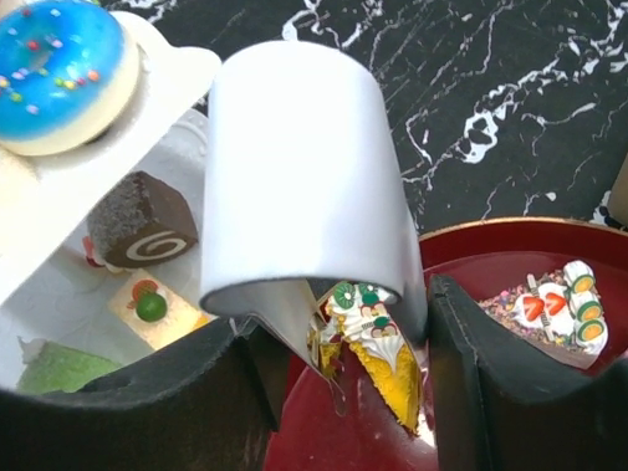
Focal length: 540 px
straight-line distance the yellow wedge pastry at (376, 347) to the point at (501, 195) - 15.2cm
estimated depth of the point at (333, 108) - 10.7cm
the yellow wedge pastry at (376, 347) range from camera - 22.5cm
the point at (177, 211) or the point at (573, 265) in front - The point at (573, 265)
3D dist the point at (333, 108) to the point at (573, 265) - 19.9cm
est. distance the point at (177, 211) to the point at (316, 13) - 20.5cm
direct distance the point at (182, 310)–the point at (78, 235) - 12.8cm
